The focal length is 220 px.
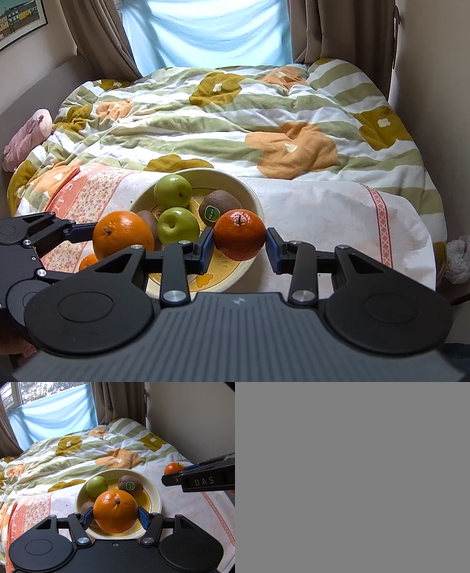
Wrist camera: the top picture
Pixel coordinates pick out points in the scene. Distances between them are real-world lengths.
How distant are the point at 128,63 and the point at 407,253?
5.766 ft

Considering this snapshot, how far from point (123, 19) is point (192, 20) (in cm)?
55.1

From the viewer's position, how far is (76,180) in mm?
414

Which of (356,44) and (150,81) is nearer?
(356,44)

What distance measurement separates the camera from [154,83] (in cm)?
114.9

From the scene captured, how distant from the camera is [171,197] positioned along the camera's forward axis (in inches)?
11.30

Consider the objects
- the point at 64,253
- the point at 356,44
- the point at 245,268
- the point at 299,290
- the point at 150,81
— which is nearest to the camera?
the point at 299,290

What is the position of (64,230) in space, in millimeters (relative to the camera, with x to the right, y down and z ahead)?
(-158, 46, 150)

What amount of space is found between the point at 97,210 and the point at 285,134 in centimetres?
58.6

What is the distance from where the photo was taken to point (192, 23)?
3.808ft

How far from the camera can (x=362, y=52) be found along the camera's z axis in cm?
91.4

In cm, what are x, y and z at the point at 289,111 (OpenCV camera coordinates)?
(18.3, -24.4, 73.3)

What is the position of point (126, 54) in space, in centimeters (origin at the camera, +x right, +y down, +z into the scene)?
(-80.3, -91.2, 124.2)

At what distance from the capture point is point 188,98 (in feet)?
3.023

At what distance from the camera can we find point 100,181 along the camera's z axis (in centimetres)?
39.8

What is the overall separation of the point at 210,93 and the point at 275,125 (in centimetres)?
36.5

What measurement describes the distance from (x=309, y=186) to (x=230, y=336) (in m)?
0.306

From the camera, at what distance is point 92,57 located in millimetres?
1203

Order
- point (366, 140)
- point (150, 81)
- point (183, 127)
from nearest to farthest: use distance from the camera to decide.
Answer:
point (366, 140)
point (183, 127)
point (150, 81)

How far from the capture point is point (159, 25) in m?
1.176

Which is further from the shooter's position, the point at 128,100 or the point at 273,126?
the point at 128,100

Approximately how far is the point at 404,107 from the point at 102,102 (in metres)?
1.644

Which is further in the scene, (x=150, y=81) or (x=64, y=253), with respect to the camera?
(x=150, y=81)
